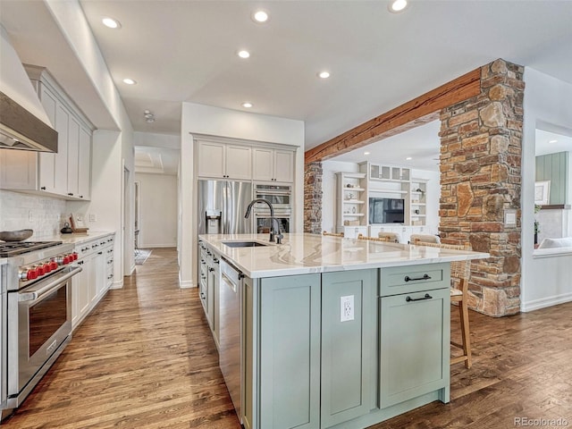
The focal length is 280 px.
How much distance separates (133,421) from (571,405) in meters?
2.58

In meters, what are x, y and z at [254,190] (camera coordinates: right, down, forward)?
(-0.56, -0.42, 4.96)

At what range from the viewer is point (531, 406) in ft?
5.56

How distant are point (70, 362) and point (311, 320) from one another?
81.8 inches

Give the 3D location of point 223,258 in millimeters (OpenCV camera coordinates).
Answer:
(-400, 285, 1811)

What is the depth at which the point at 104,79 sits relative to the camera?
10.8 feet

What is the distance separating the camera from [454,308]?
3.49 metres

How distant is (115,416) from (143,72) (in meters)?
3.61

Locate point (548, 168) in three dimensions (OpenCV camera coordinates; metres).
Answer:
(6.53, -1.15, 7.00)

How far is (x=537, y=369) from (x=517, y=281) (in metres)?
1.57

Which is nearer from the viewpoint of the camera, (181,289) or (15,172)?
(15,172)

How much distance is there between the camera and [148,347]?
8.05ft

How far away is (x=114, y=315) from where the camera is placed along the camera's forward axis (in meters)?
3.23

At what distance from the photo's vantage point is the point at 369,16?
8.17ft

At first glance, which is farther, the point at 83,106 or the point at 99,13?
the point at 83,106

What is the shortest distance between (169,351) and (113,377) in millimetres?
457

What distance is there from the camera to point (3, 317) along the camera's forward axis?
5.19 ft

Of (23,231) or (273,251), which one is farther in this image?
(23,231)

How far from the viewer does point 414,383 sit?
1622 mm

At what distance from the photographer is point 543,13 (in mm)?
2443

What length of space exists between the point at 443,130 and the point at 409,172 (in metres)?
5.80

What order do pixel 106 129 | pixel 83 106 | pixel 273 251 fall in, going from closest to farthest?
1. pixel 273 251
2. pixel 83 106
3. pixel 106 129

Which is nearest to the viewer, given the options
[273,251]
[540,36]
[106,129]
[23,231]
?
[273,251]
